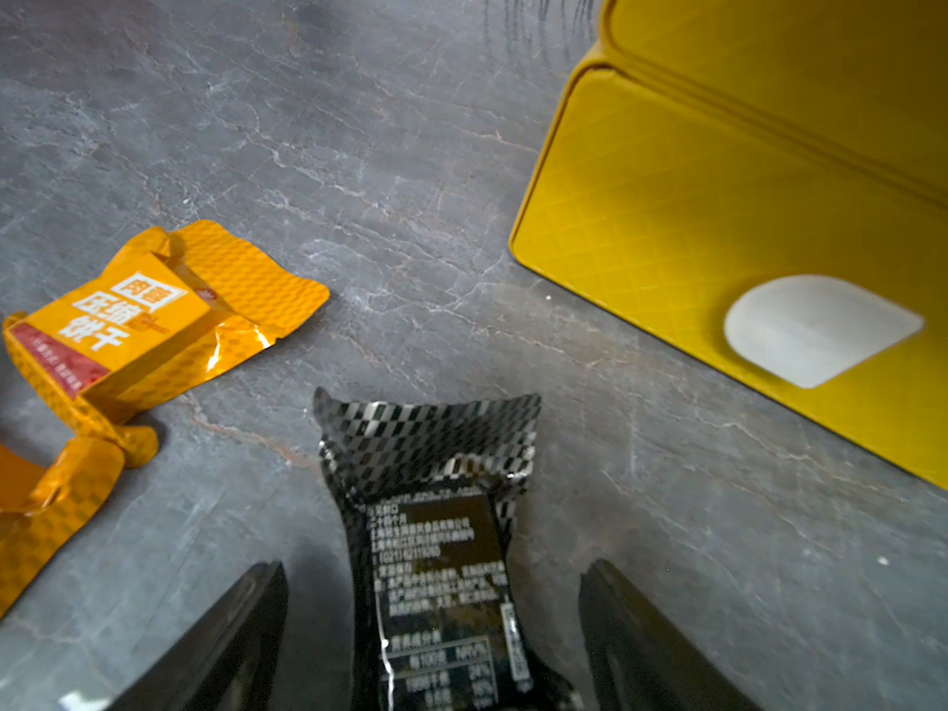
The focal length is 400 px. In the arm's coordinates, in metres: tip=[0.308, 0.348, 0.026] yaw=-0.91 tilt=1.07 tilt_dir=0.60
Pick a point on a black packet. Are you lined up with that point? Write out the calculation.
Black packet: at (429, 524)
Going straight down, the gripper lands at: (435, 580)
Offset right in the picture ~ -0.002 m
Offset up in the picture ~ 0.013 m
Picture right, in the arm's axes = (cos(yaw), sin(yaw)) = (cos(-0.91), sin(-0.91)) = (0.614, -0.790)
Picture up, in the arm's axes = (-sin(yaw), cos(yaw)) = (0.790, 0.614)
Move = offset right * picture right + offset up * picture up = -0.002 * (0.614, -0.790) + 0.013 * (0.790, 0.614) = (0.009, 0.010) m
Target = tip + move = (0.308, 0.348) + (0.009, 0.010) = (0.317, 0.358) m
Distance to move = sqrt(0.009**2 + 0.010**2) = 0.013 m
Lined up (within 0.02 m)? 0.013 < 0.02, so yes
